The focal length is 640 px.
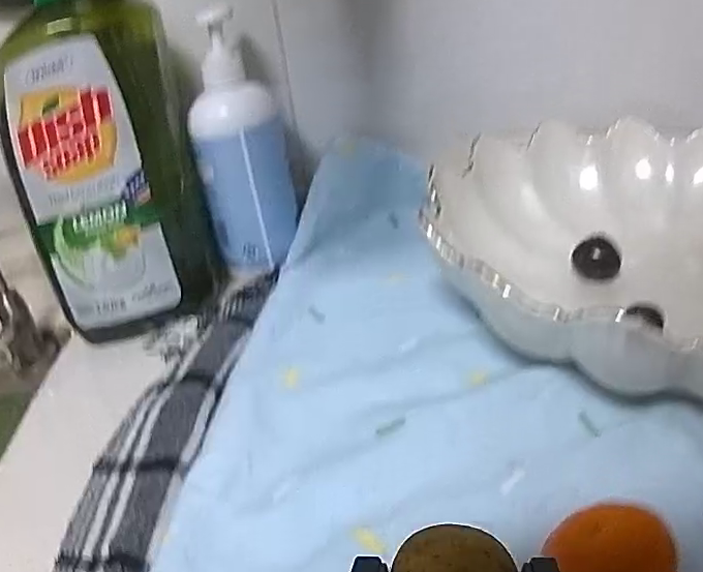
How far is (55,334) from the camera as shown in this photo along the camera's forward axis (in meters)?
0.449

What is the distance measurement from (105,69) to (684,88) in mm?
395

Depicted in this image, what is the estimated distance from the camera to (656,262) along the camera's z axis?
1.202 ft

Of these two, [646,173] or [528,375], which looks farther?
[646,173]

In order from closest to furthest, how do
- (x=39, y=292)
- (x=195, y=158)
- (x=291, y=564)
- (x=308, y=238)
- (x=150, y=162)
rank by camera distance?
(x=291, y=564), (x=150, y=162), (x=195, y=158), (x=308, y=238), (x=39, y=292)

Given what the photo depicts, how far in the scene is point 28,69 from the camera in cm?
31.5

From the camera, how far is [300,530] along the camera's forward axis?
237mm

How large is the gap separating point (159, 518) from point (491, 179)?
279 mm

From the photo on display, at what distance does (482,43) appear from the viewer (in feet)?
1.373

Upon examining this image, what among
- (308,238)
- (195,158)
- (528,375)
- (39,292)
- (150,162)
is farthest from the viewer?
(39,292)

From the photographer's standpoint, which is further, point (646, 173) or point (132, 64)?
point (646, 173)

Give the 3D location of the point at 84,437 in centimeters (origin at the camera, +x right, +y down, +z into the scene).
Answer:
(-15.1, 7.6, 32.6)

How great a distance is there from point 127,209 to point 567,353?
0.858 ft

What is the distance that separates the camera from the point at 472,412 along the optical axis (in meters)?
0.278

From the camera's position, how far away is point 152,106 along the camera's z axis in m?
0.352

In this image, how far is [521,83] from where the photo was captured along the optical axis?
1.414ft

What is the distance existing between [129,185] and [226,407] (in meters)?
0.148

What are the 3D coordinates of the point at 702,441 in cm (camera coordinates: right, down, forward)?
(15.2, 6.3, 23.9)

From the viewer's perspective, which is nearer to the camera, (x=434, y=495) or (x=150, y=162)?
(x=434, y=495)

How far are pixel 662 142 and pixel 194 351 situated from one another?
34.6cm

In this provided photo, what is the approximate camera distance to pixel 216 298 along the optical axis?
0.417 metres

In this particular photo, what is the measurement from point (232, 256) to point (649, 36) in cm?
33.4

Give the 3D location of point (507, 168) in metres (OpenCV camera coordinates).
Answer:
(0.099, -0.080, 0.406)
